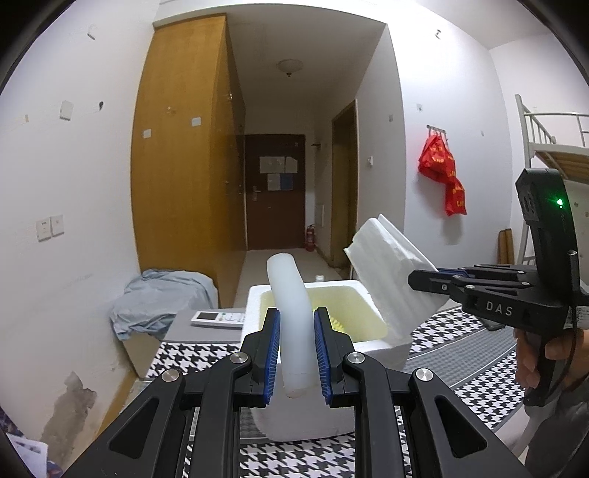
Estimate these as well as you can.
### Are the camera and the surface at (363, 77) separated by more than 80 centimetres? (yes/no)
yes

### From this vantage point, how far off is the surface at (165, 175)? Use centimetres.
about 120.6 centimetres

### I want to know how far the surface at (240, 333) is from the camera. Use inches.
about 18.8 inches

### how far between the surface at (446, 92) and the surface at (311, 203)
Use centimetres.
about 297.7 centimetres

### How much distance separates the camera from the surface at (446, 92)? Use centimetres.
about 117.0 centimetres

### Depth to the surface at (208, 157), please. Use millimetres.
about 1226 millimetres

